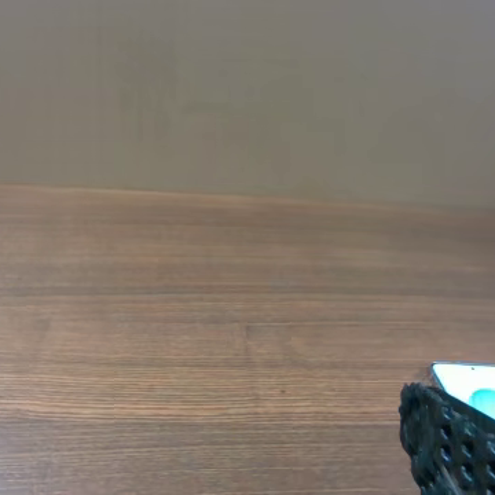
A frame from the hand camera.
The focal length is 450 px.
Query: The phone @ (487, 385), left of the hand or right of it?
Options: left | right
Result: right
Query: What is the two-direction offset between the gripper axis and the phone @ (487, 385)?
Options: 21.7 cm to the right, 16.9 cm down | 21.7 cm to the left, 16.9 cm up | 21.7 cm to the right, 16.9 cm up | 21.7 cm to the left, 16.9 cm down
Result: 21.7 cm to the right, 16.9 cm down
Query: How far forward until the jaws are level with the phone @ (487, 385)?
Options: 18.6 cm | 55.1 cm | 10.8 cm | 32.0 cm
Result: 18.6 cm
